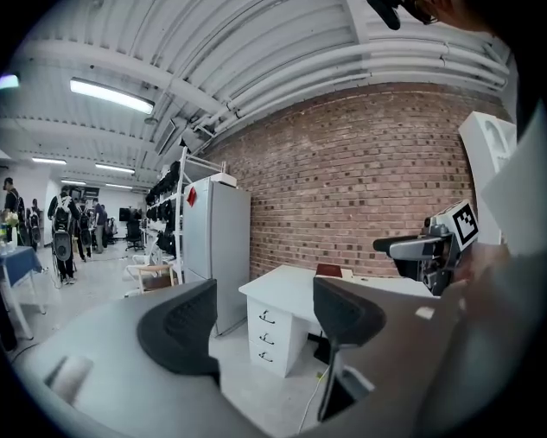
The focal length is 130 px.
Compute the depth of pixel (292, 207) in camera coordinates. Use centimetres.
125.2 centimetres
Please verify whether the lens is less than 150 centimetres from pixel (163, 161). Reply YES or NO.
NO
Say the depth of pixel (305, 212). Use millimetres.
1184 millimetres
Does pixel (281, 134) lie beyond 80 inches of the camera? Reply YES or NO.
NO
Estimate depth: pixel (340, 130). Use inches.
39.8 inches
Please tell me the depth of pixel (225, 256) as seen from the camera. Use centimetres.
113.4 centimetres
